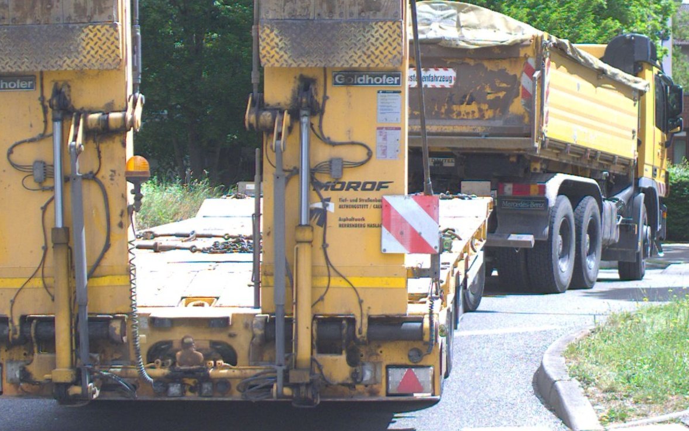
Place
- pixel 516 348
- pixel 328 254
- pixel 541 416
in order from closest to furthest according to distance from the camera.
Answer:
pixel 328 254 → pixel 541 416 → pixel 516 348

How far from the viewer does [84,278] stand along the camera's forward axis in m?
9.83

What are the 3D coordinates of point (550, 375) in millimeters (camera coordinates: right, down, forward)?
(1385, 1071, 13475)

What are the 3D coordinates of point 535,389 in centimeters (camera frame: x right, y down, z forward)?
(122, 110, 1275)

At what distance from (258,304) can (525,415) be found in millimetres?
2180

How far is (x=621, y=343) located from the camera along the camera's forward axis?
14389mm

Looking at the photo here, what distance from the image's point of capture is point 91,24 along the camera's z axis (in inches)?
381

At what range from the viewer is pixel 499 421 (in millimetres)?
11385

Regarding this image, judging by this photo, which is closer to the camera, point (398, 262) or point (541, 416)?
point (398, 262)

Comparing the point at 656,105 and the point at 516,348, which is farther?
the point at 656,105

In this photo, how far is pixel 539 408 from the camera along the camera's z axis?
1181 centimetres

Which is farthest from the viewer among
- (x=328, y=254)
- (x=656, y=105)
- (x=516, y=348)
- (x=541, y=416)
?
(x=656, y=105)

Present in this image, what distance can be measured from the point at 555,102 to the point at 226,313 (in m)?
10.6

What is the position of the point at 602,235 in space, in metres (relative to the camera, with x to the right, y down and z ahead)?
(2.97, 0.23, 22.96)

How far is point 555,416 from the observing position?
38.0 feet

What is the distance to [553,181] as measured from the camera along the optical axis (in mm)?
21295

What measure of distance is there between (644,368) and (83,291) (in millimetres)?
4177

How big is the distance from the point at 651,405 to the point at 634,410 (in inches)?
7.2

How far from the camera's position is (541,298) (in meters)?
20.7

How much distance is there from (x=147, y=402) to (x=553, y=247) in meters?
11.6

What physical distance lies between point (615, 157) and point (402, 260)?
13704 mm

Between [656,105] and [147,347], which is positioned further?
[656,105]

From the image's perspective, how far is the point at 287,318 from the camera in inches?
385
